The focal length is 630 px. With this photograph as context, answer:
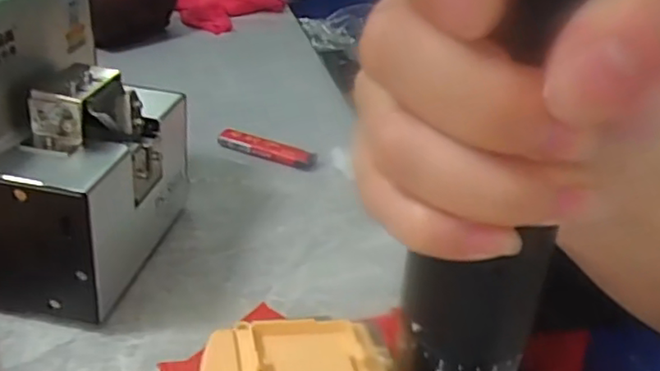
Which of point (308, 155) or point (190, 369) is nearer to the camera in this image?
point (190, 369)

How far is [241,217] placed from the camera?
0.42 metres

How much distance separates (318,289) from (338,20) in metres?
0.59

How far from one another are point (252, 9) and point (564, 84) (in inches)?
29.73

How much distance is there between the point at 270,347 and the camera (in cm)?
23.6

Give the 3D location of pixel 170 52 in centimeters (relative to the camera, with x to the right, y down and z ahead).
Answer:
(-17.4, -14.4, 68.3)

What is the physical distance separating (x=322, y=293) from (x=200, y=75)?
1.100 feet

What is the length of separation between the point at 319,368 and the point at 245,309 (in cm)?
11.7

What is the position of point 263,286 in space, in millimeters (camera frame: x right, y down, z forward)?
(-38, 58, 357)

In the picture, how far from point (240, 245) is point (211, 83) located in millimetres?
265

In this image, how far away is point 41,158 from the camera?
29.7cm

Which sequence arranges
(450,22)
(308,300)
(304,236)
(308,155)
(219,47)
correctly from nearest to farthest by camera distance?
(450,22) → (308,300) → (304,236) → (308,155) → (219,47)

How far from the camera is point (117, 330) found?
316mm

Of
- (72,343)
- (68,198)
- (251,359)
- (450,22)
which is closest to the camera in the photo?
(450,22)

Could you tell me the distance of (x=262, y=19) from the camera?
815 mm

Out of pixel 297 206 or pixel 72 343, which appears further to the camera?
pixel 297 206

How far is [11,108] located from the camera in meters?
0.31

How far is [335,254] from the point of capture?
0.39 meters

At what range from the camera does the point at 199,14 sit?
776 mm

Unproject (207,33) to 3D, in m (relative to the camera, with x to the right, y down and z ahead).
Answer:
(-0.146, -0.182, 0.750)

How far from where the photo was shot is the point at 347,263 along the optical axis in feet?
1.25

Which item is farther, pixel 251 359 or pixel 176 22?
pixel 176 22

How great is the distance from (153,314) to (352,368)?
5.40 inches
